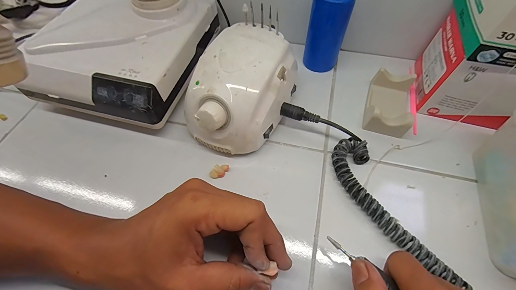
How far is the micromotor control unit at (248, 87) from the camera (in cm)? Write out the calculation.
Edges: (270, 28), (211, 148)
Real span ~ 15.8 cm
Span in pixels = sqrt((270 - 211)**2 + (148 - 28)**2) = 134 px
Focal length ~ 230 px
Distance from the camera = focal length * real span / span in pixels = 230 * 15.8 / 134 = 27.1 cm
